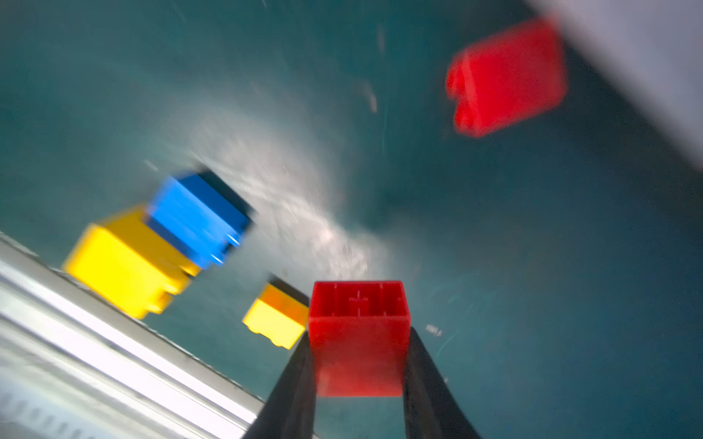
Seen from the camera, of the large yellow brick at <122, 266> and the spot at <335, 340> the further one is the large yellow brick at <122, 266>.
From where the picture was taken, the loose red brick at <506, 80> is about 11.1 cm away.
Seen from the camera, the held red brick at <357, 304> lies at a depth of 8.7 cm.
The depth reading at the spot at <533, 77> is 11.0 cm.
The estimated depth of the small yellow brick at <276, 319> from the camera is 14.7 cm.
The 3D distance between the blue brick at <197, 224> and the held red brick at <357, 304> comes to 9.8 cm.
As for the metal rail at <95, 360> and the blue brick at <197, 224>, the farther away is the metal rail.
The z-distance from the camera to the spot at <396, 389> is 9.0 cm.
